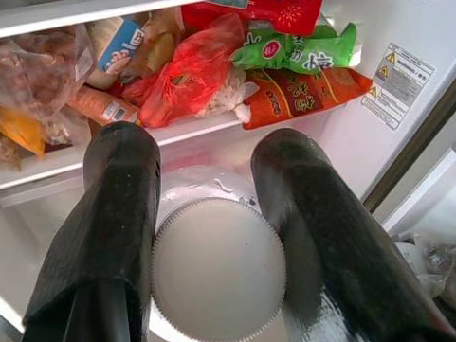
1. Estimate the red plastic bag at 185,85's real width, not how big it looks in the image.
Roughly 7.4cm.
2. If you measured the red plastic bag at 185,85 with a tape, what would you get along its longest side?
Roughly 18.2cm.
